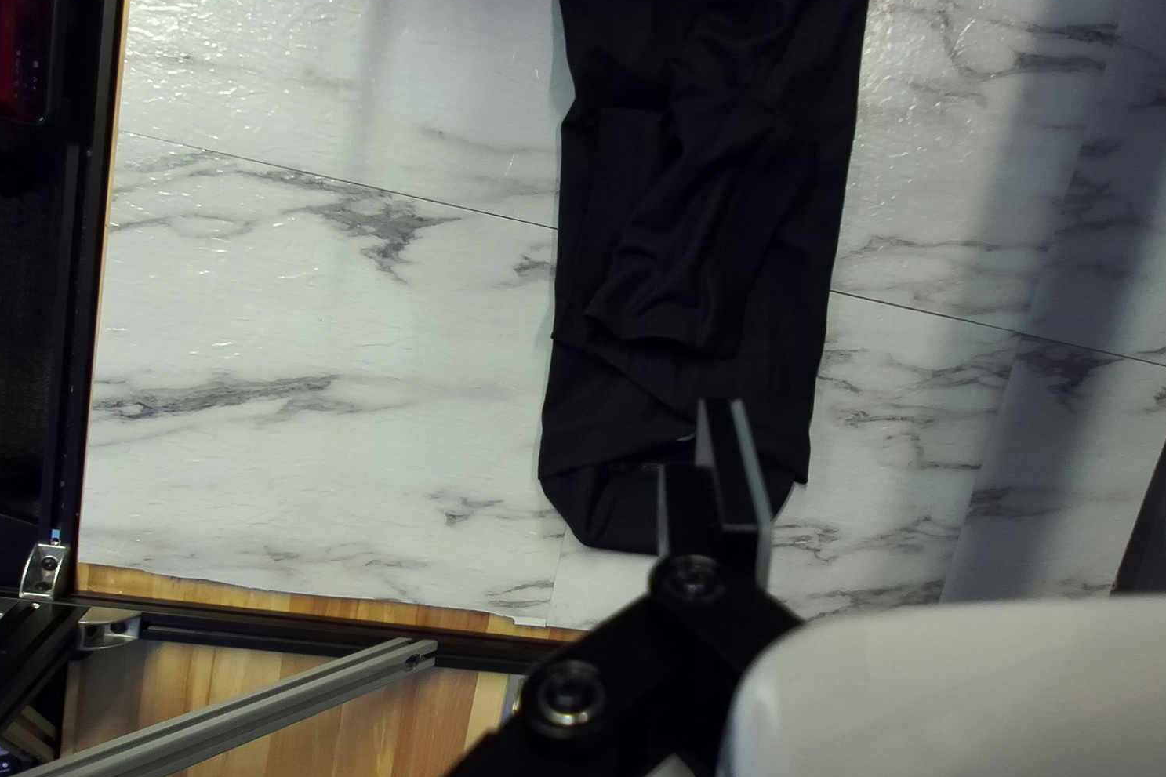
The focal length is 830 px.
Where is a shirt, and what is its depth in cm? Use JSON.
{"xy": [708, 273], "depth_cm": 52.0}
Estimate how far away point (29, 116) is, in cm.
45.7
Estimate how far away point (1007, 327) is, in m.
0.610
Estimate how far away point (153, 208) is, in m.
0.488
